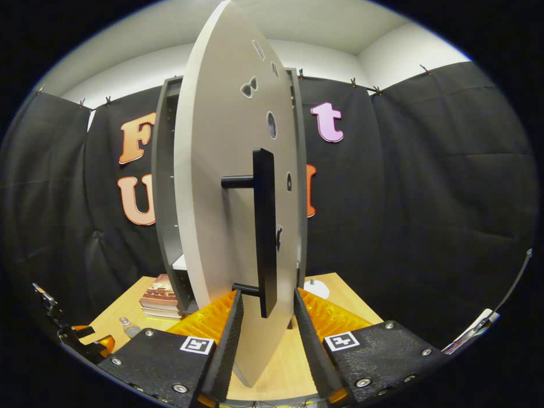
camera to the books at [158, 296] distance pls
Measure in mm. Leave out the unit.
519
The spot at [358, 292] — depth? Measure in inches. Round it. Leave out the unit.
41
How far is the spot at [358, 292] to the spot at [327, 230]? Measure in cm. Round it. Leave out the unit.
59
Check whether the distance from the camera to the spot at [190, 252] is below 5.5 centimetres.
no
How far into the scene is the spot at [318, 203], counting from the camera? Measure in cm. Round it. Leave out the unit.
98
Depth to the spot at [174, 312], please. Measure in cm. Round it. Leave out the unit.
50
